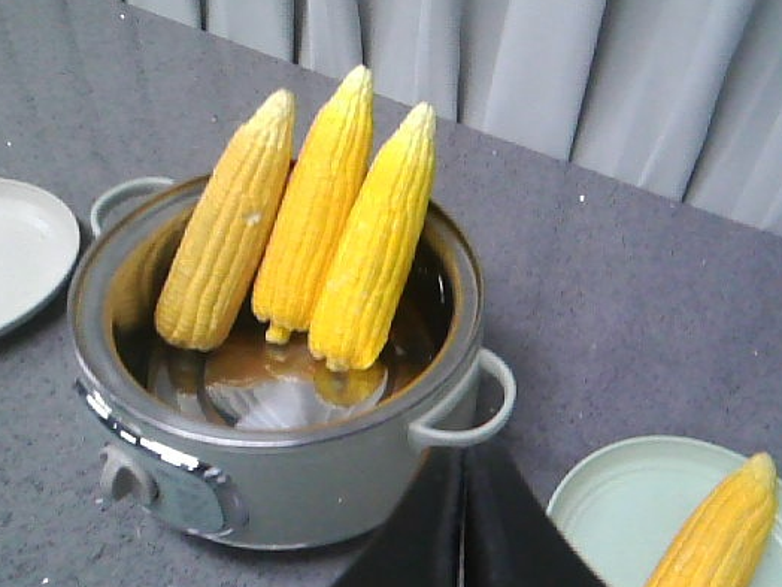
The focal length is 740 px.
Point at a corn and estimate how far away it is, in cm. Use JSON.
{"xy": [232, 220], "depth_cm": 46.5}
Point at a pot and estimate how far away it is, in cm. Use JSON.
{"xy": [314, 480], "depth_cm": 38.6}
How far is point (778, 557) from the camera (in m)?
0.48
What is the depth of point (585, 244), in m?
0.69
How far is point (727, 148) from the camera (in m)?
0.71
